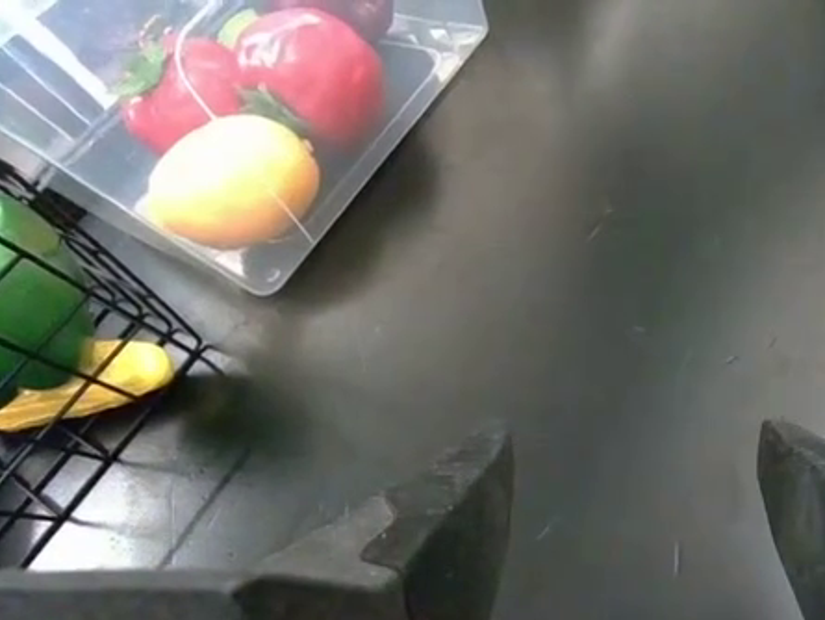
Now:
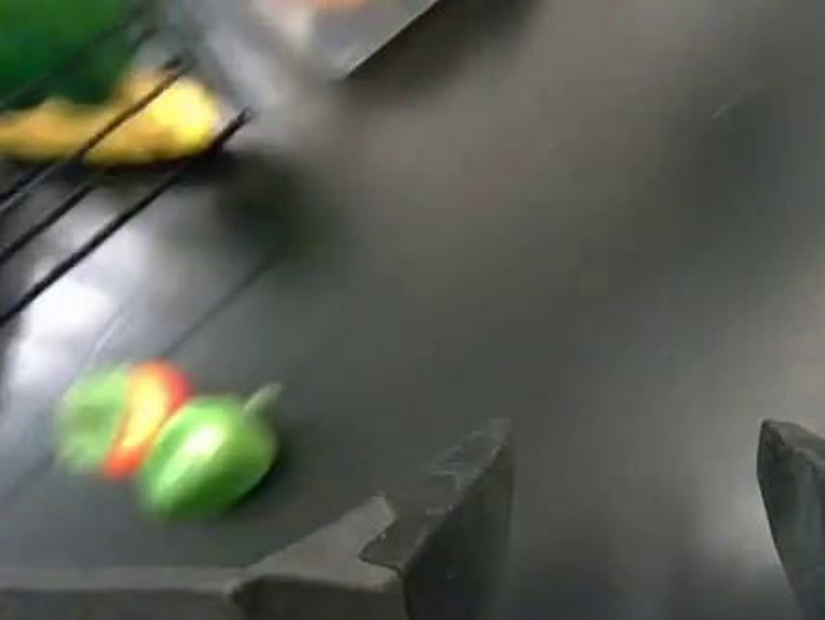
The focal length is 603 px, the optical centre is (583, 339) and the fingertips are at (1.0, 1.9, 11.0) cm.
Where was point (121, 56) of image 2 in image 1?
[82, 333]
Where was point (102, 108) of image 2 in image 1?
[70, 381]
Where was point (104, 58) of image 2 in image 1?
[67, 338]
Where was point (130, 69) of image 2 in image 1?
[92, 341]
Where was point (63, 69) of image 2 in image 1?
[32, 357]
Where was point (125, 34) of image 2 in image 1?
[84, 313]
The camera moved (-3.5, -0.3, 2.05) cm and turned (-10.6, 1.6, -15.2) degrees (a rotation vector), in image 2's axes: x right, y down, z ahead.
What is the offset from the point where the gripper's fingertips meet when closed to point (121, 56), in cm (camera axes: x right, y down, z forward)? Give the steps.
Same point in image 1: (82, 333)
Lens distortion: small
Corrected for the turn = (82, 333) rotated by (10.6, -1.6, 15.2) degrees = (67, 76)
Shift in x = 67 - 121 = -54 px
Pixels from centre = 67 - 583 = -516 px
Depth = (focal length × move right - pixels from centre × move ahead) / shift = (603 × (-3.5) - (-516) × 2.05) / (-54) = (-2110.5 - (-1057.8)) / (-54) = -1052.7 / (-54) = 19.5 cm
Right of the camera ≈ -15.2 cm
Down from the camera ≈ -9.2 cm
Offset = (right, down, depth) - fingertips = (-15.2, -9.2, 19.5) - (1.0, 1.9, 11.0) = (-16.2, -11.1, 8.5) cm
Between the fingers? no
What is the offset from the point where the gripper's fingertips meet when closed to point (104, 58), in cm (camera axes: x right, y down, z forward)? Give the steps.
Same point in image 1: (67, 338)
Lens distortion: small
Corrected for the turn = (67, 338) rotated by (10.6, -1.6, 15.2) degrees = (51, 77)
Shift in x = 51 - 104 = -53 px
Pixels from centre = 51 - 583 = -532 px
Depth = (focal length × move right - pixels from centre × move ahead) / shift = (603 × (-3.5) - (-532) × 2.05) / (-53) = (-2110.5 - (-1090.6)) / (-53) = -1019.9 / (-53) = 19.2 cm
Right of the camera ≈ -15.5 cm
Down from the camera ≈ -9.1 cm
Offset = (right, down, depth) - fingertips = (-15.5, -9.1, 19.2) - (1.0, 1.9, 11.0) = (-16.5, -11.0, 8.2) cm
Between the fingers? no
